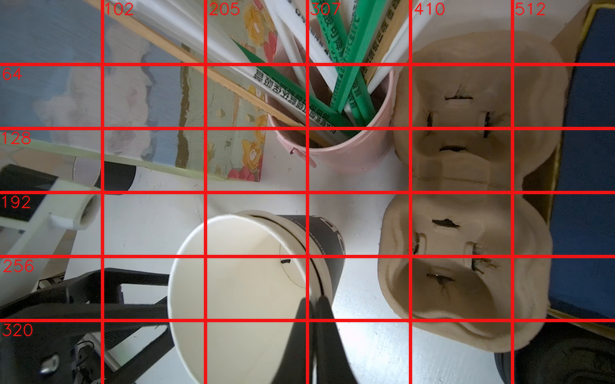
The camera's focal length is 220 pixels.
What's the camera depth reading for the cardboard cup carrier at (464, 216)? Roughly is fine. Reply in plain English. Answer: Close to 17 centimeters.
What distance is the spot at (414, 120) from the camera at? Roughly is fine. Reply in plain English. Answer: About 17 centimeters from the camera.
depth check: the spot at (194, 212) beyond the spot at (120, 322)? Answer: Yes
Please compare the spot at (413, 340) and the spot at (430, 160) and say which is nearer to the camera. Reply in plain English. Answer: The spot at (430, 160) is closest.
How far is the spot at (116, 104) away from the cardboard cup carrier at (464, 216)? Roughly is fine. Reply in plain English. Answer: Straight line: 26 centimeters.
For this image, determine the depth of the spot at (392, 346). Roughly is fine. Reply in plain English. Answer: 22 centimeters from the camera.
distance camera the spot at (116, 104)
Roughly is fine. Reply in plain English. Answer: I'd say 14 centimeters.
